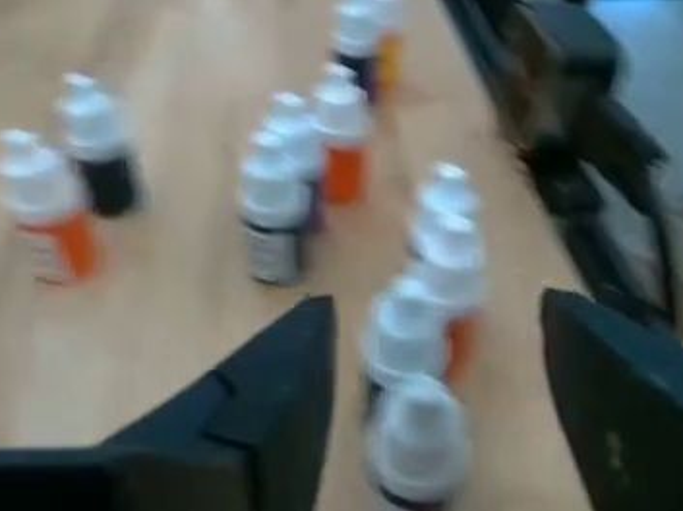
To move the white cap at 43,198 farther from the frame's centre, would a right or left pan of the camera help?

right

Which edge of the black-labelled food coloring bottle at 275,190, right or left as the camera sees it, should a person grab to hold it at the end nearest the gripper?

right

Suppose the picture is rotated 360 degrees. Which side of the gripper would the black-labelled food coloring bottle at 275,190 then be on, right or left?

left

